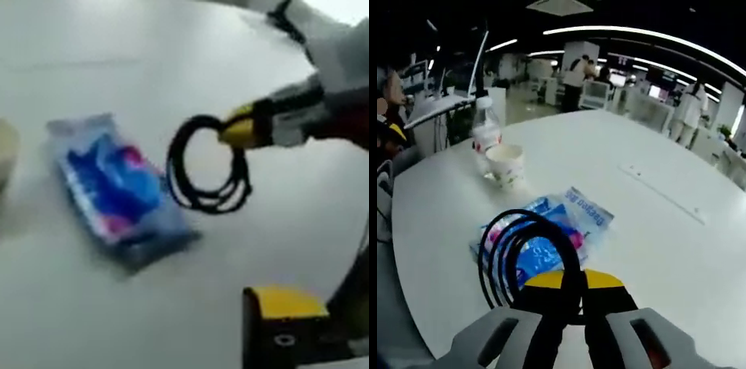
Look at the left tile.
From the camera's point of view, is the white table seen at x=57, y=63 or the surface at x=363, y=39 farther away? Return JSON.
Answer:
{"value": "white table seen at x=57, y=63"}
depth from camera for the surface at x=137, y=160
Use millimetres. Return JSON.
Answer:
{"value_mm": 405}
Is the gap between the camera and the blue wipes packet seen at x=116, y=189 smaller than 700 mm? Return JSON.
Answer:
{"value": true}
